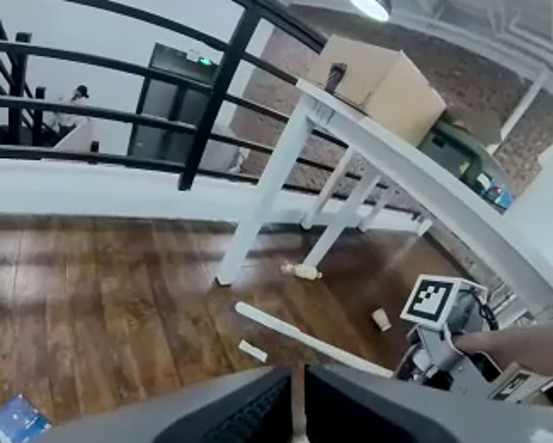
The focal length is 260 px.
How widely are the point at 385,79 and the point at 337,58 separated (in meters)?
0.165

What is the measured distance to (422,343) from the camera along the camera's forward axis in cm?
24.6

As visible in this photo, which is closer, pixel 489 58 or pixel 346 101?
pixel 346 101

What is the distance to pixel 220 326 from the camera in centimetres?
83.3

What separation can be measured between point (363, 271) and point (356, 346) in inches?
25.59

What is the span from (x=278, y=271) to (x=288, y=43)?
5.758m

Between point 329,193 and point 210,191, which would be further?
point 329,193

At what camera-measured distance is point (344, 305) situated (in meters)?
1.223

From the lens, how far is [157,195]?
110.1 centimetres

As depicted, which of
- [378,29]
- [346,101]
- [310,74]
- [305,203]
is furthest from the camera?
[378,29]

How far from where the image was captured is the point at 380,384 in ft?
0.260

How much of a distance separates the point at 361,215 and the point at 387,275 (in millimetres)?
590

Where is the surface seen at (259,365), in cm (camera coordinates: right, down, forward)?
(-6.1, 47.5, 77.3)

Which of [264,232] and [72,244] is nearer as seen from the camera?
[72,244]

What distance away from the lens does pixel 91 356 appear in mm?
556

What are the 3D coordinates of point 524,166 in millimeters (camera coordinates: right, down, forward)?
(2874, -715, 2235)

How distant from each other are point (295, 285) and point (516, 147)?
319.1 centimetres

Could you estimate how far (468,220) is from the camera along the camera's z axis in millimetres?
352

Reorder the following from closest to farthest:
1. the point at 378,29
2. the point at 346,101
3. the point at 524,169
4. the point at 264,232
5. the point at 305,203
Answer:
the point at 346,101
the point at 264,232
the point at 305,203
the point at 524,169
the point at 378,29

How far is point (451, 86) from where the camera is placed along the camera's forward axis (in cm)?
280.4

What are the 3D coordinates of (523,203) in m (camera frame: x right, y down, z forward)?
(0.454, -0.043, 0.359)

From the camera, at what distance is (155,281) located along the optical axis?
85.5 centimetres

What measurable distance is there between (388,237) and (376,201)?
0.556m
